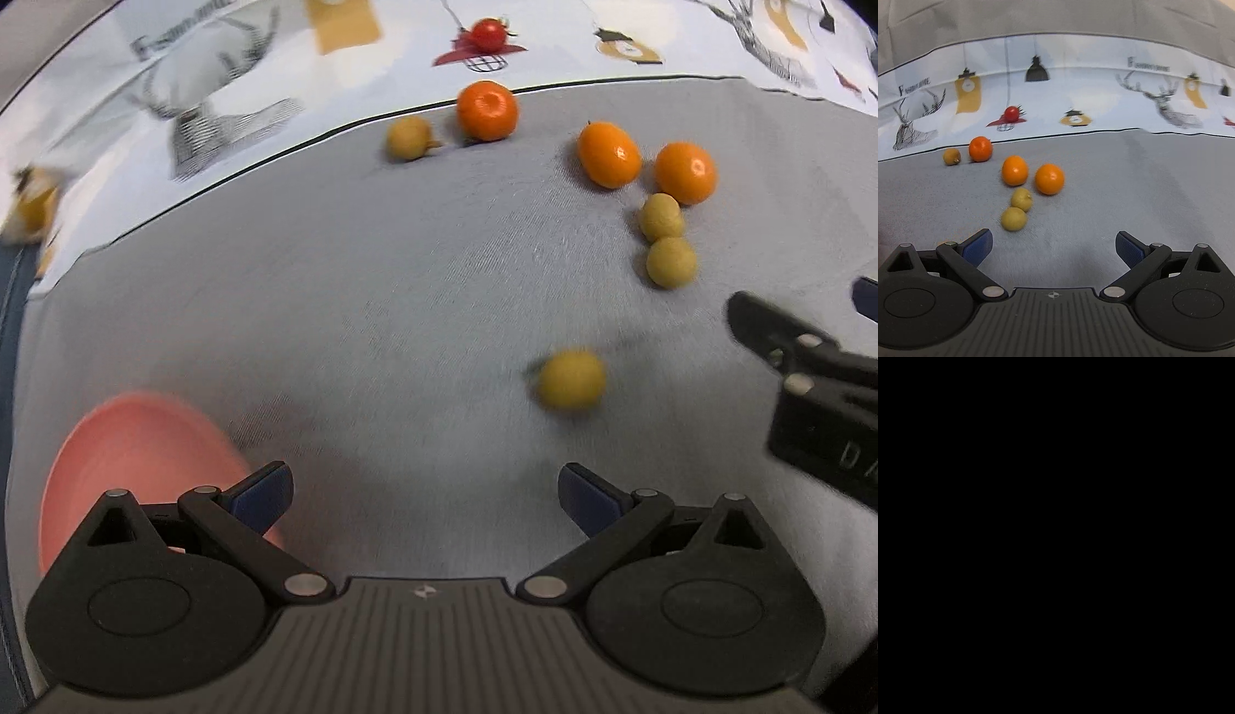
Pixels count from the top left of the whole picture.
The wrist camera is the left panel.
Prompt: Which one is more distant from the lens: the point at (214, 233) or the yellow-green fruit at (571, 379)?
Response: the point at (214, 233)

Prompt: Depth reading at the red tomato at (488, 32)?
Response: 0.250 m

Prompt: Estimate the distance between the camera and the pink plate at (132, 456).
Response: 0.179 m

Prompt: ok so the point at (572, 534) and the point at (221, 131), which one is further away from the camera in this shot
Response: the point at (221, 131)

